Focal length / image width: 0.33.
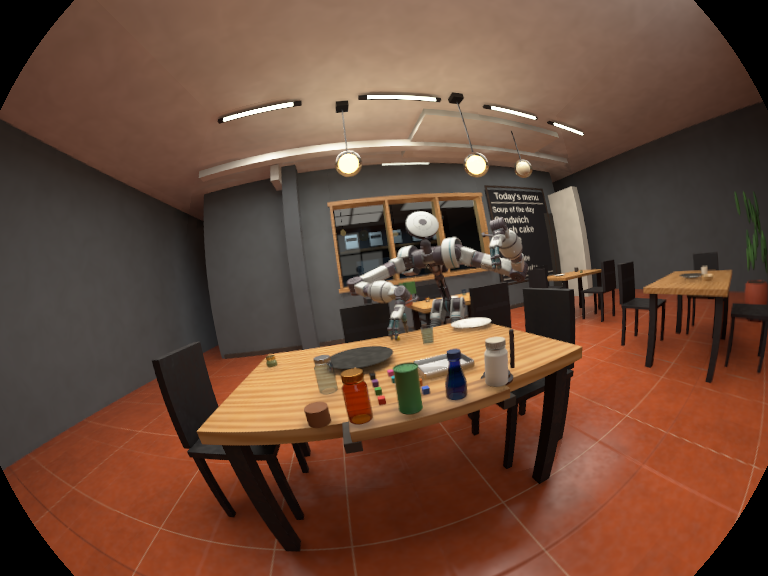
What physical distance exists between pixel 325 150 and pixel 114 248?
383.1 cm

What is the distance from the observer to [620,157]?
3.778 metres

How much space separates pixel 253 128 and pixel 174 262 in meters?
3.525

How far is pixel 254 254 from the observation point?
439.0 centimetres

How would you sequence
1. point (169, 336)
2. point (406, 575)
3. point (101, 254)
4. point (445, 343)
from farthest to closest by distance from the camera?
point (169, 336)
point (101, 254)
point (445, 343)
point (406, 575)

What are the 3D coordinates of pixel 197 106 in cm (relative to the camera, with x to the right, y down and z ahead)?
(-215.1, -209.3, 184.0)

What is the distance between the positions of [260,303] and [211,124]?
3227mm

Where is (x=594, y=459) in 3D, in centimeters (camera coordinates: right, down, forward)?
(113.8, 92.7, 81.3)

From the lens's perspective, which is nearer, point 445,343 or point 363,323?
point 445,343

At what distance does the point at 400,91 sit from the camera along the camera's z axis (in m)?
2.535

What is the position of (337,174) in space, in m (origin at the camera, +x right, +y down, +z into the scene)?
(-0.916, -2.237, 4.630)

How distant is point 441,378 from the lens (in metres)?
0.835

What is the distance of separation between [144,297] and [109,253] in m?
1.108

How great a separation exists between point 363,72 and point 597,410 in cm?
378.7

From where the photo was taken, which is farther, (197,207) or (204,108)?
(197,207)

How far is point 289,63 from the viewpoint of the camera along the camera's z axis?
68.35 inches

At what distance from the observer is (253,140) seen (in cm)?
297.7

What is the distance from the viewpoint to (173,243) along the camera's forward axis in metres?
4.170

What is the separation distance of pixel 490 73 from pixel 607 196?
17.096ft

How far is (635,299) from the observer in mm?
1948

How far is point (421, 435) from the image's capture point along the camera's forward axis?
1556 mm

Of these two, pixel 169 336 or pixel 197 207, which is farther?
pixel 197 207

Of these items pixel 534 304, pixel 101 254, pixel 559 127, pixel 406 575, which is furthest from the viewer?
pixel 559 127
